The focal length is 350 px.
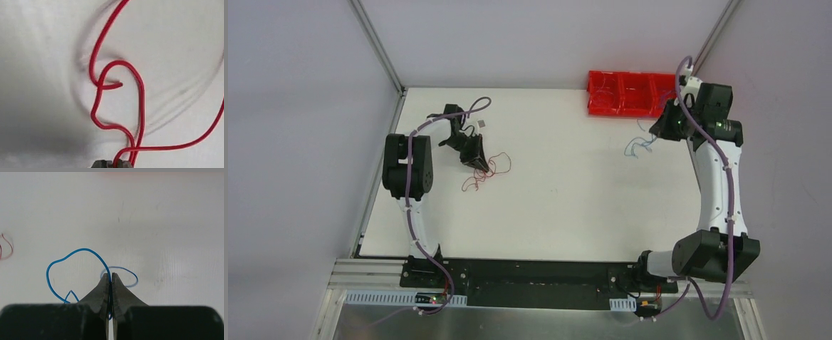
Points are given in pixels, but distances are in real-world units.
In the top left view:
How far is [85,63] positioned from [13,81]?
27mm

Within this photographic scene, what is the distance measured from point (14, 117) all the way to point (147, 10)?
6.0 centimetres

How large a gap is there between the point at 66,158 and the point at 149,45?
0.06 metres

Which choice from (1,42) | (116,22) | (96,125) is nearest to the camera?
(1,42)

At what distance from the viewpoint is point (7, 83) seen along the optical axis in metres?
0.11

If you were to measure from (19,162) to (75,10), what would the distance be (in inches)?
2.43

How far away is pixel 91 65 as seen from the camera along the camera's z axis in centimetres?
12.8

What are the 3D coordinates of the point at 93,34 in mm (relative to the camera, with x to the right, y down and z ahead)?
(-6, -16, 122)

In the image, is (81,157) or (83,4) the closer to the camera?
(83,4)

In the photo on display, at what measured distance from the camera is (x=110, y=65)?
133mm

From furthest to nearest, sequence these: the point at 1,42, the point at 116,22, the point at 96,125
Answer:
the point at 96,125
the point at 116,22
the point at 1,42

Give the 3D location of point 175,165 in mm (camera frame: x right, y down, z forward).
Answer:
(38, 49, 208)

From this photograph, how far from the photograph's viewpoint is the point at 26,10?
103mm

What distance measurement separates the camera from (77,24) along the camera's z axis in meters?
0.12

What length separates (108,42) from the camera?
12.7 cm

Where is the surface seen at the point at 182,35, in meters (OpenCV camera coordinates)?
(0.029, -0.020, 0.148)

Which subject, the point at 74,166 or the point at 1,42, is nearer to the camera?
the point at 1,42

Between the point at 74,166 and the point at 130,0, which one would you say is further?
the point at 74,166

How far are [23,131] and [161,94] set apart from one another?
0.07 m

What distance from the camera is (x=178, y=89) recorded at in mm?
167

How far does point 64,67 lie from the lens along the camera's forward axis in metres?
0.12

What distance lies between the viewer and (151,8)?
13.1 cm

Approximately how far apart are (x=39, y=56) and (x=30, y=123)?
2.7cm
